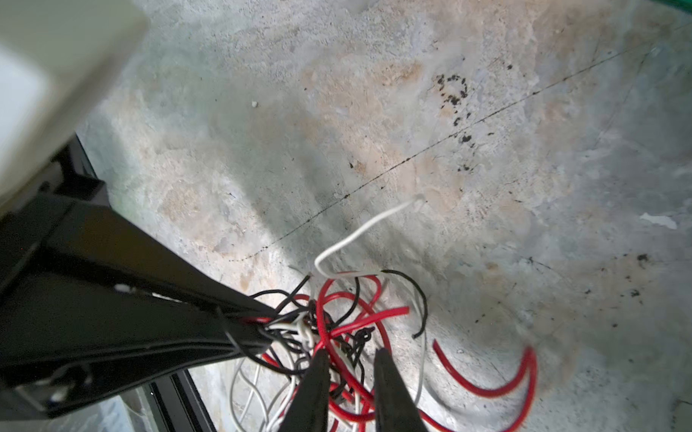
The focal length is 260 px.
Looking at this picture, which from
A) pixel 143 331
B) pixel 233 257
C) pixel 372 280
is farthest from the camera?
pixel 233 257

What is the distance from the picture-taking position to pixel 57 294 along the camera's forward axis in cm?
7.1

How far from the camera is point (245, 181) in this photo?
0.689 feet

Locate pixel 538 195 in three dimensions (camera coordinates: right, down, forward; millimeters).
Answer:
(95, -9, 124)

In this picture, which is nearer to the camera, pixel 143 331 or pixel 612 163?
pixel 143 331

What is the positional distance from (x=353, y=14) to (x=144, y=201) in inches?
10.32

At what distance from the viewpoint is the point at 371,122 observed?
0.545ft

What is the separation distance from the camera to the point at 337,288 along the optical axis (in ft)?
0.548

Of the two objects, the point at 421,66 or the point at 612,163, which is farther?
the point at 421,66

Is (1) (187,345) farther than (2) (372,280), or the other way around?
(2) (372,280)

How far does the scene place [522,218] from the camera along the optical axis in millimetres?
127

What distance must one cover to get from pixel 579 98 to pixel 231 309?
18.1 cm

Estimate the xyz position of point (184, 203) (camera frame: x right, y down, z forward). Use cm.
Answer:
(-15.1, -1.1, 24.2)

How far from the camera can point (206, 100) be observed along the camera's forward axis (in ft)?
0.789

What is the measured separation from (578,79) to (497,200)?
6.5cm

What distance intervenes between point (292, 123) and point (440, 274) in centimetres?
14.3

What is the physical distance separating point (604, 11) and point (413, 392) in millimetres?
203

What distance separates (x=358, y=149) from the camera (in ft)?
0.552

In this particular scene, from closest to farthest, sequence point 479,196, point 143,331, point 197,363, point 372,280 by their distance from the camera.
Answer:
point 143,331
point 197,363
point 479,196
point 372,280

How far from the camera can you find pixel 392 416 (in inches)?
2.52

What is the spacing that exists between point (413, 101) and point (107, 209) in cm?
15.3

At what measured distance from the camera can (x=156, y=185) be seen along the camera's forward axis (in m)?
0.263

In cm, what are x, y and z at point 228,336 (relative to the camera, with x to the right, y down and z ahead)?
(-4.5, 4.3, 9.9)
